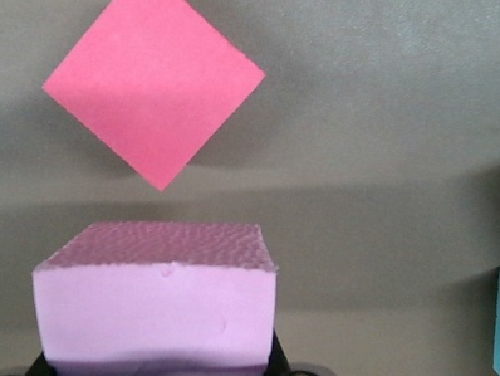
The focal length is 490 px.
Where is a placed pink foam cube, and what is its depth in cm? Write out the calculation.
Position in the image: (153, 79)
Endpoints: (93, 25), (214, 131)
Size in the image = sqrt((214 - 93)^2 + (131 - 25)^2) = 161 px
Physical size ≈ 5.8 cm
Distance from the camera = focal length * physical size / size in the image = 490 * 5.8 / 161 = 17.7 cm
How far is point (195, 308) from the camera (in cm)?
11.6
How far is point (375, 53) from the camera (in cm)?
23.1
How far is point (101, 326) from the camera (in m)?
0.12
